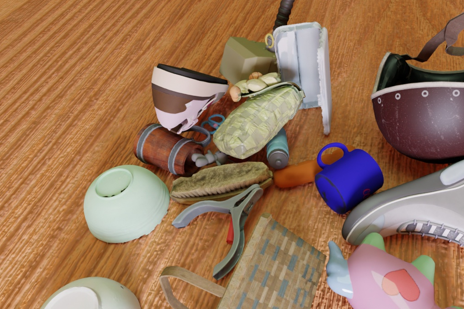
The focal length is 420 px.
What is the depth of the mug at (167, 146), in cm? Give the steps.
Opposite edges: (133, 145), (207, 144)
Physical size across the line of sight: about 14.4 cm
Size in pixels = sqrt((207 - 133)^2 + (145 - 144)^2) = 74 px
Depth = focal length * physical size / size in pixels = 420 * 14.4 / 74 = 81.7 cm
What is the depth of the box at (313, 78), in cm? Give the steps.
Opposite edges: (311, 21), (324, 134)
Physical size across the line of sight: about 21.7 cm
Size in pixels = sqrt((324 - 311)^2 + (134 - 21)^2) = 114 px
Depth = focal length * physical size / size in pixels = 420 * 21.7 / 114 = 79.9 cm
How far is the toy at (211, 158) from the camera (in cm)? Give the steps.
Opposite edges: (191, 160), (227, 156)
Physical size across the line of sight: about 6.8 cm
Size in pixels = sqrt((227 - 191)^2 + (160 - 156)^2) = 36 px
Depth = focal length * physical size / size in pixels = 420 * 6.8 / 36 = 79.3 cm
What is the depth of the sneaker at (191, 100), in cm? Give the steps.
Opposite edges: (151, 86), (229, 86)
Physical size across the line of sight: about 15.5 cm
Size in pixels = 229 - 151 = 78 px
Depth = focal length * physical size / size in pixels = 420 * 15.5 / 78 = 83.5 cm
